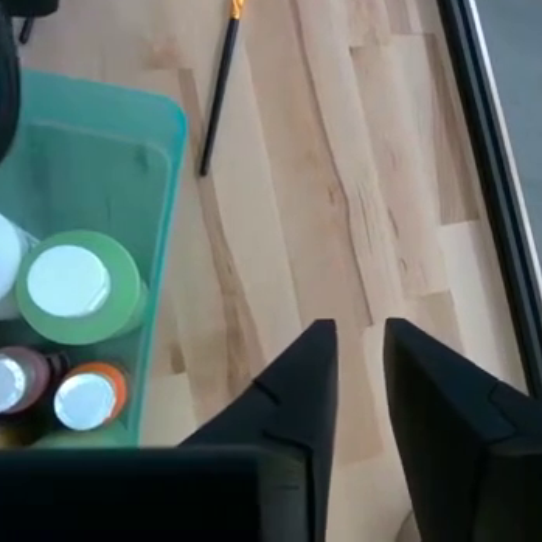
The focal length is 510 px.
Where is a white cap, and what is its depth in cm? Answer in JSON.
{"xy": [69, 283], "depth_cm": 20.1}
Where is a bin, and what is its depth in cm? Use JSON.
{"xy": [86, 177], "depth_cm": 35.1}
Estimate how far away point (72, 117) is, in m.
0.353
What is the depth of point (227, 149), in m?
0.384
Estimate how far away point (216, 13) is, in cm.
39.6
